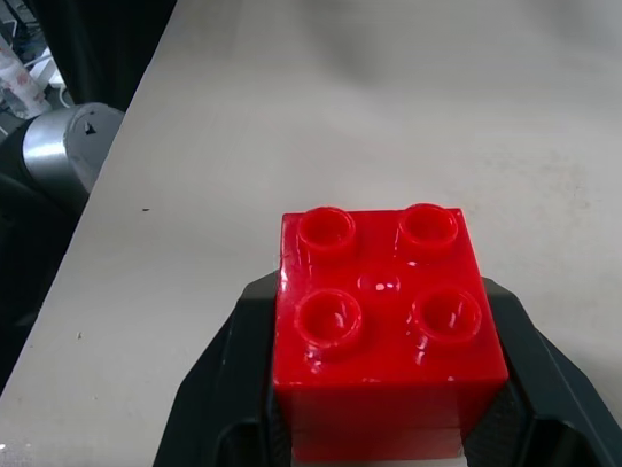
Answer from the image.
1. Between the point at (492, 226) and the point at (424, 308), what's closest to the camera?
point at (424, 308)
2. When you look at this picture and think about how far things are from the camera, which would you say is nearer, the point at (461, 461) or the point at (344, 178)?
point at (461, 461)
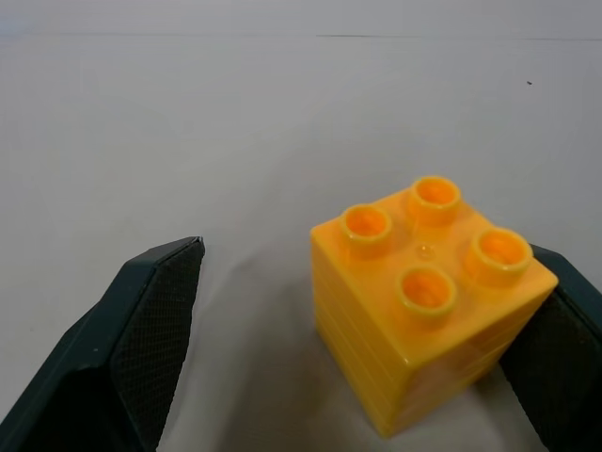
3. Between the point at (388, 283) and the point at (220, 329), what's closest to the camera?
point at (388, 283)
4. When you look at this picture and think about how far things are from the camera, which would you say is nearer, the point at (490, 280) or the point at (259, 330)?
point at (490, 280)
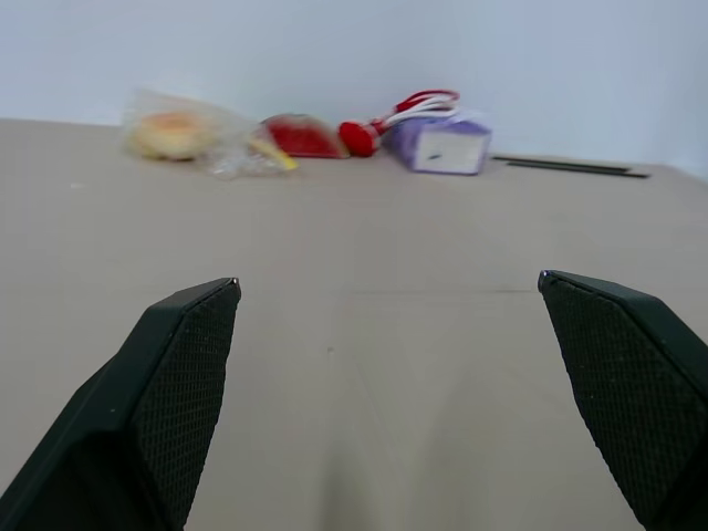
5. Between the point at (205, 374) and the point at (346, 462), what's closest to the camera?
point at (205, 374)
6. When you look at this picture and think about how far things are from the camera, which would you say is nearer, the point at (647, 406) or the point at (424, 466)?
point at (647, 406)
